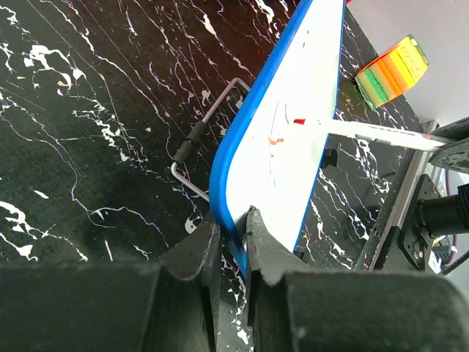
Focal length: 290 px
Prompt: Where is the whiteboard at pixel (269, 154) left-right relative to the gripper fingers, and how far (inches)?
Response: Right: 0.8 in.

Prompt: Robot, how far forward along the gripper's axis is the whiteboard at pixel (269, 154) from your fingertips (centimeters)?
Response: 2.8 cm.

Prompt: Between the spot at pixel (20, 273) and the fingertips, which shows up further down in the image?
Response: The spot at pixel (20, 273).

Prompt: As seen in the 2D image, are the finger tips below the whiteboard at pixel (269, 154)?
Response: Yes.

